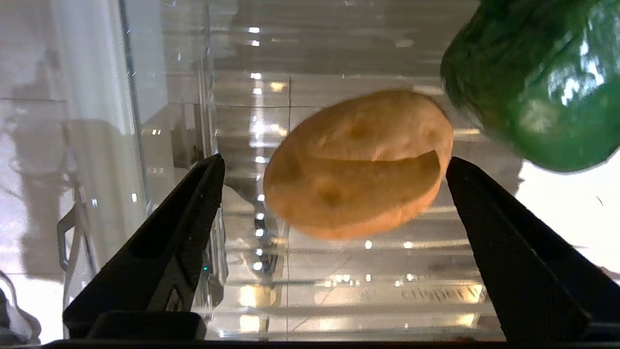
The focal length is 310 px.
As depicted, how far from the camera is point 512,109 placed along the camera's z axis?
116 mm

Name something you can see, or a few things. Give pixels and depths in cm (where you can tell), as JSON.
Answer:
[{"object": "potato", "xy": [355, 162]}, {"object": "bell pepper", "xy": [537, 82], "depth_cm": 10.9}]

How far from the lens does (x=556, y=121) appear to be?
116 millimetres

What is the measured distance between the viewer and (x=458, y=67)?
0.14 metres

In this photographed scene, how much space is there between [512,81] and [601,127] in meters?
0.04

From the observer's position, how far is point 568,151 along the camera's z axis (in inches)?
4.84

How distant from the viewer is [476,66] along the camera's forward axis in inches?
5.19

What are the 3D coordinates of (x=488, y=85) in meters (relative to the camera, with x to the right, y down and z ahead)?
(0.070, -0.036, 0.123)

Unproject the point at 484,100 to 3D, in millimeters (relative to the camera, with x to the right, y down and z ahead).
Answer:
(70, -30, 126)

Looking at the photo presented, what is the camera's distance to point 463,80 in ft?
0.46

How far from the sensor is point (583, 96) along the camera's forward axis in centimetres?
11.1

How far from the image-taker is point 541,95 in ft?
0.36
